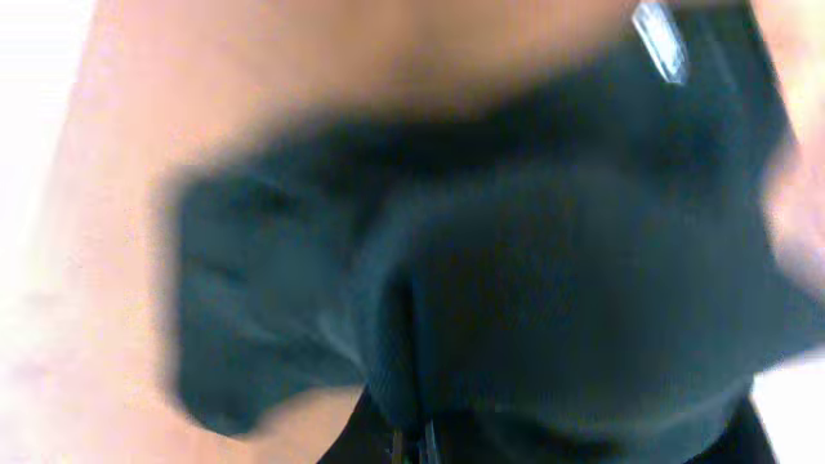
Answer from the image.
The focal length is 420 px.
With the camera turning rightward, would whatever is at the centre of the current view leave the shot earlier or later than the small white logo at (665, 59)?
earlier
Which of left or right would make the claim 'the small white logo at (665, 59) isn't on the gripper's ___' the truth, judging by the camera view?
left
